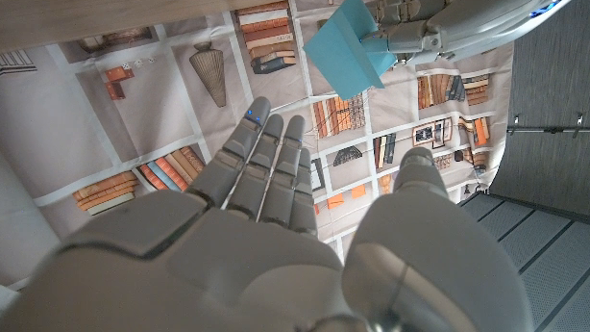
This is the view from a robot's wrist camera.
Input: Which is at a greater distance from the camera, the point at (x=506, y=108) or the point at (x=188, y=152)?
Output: The point at (x=506, y=108).
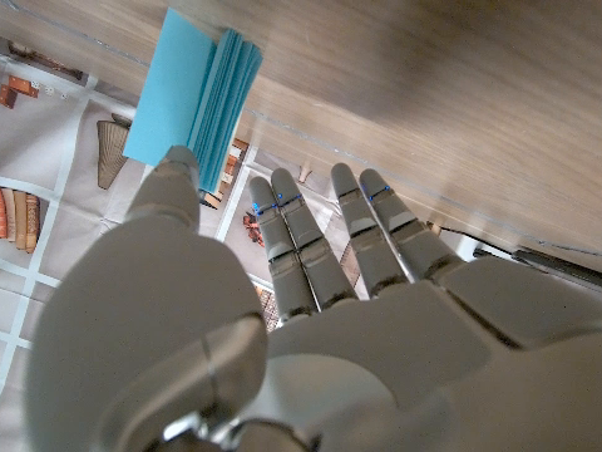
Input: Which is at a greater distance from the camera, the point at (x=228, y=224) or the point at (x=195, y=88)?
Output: The point at (x=228, y=224).
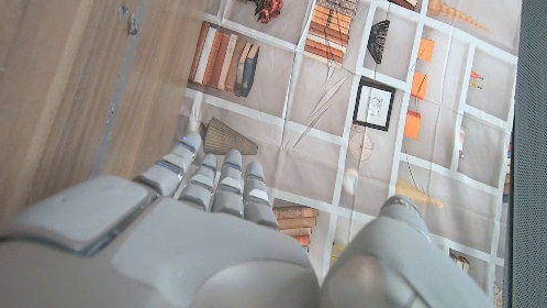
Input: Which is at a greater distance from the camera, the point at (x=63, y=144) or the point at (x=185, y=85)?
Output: The point at (x=185, y=85).
